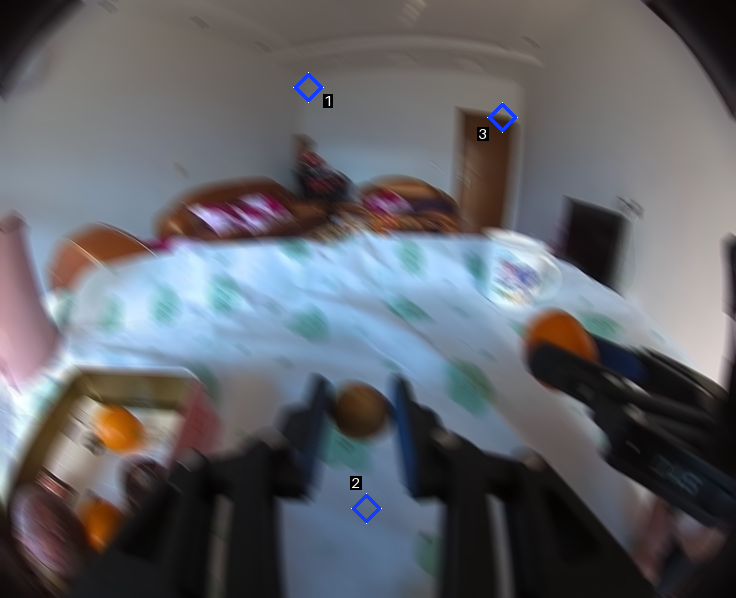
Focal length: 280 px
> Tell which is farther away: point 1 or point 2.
point 1
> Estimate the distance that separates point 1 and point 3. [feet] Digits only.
10.5
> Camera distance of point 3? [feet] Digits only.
10.2
